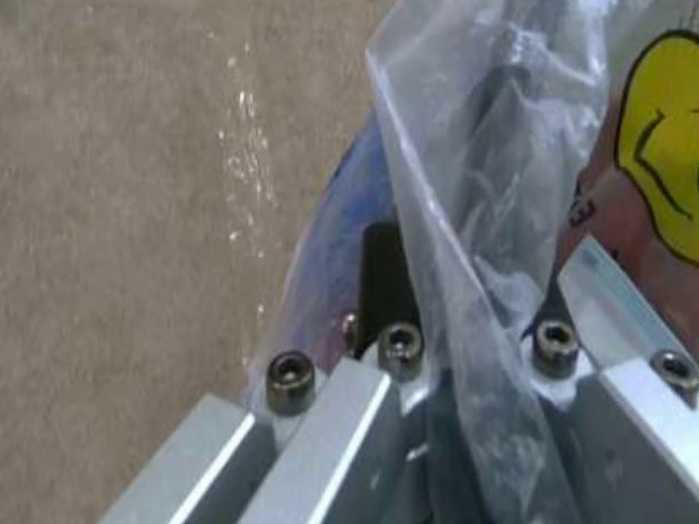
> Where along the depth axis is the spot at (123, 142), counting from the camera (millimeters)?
466 millimeters
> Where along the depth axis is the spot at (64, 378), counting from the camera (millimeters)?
409 millimeters
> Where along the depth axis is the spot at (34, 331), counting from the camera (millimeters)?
413 millimeters
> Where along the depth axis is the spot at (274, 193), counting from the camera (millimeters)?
486 millimeters
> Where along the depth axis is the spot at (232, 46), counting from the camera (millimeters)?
518 millimeters
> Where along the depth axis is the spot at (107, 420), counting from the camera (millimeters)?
408 millimeters
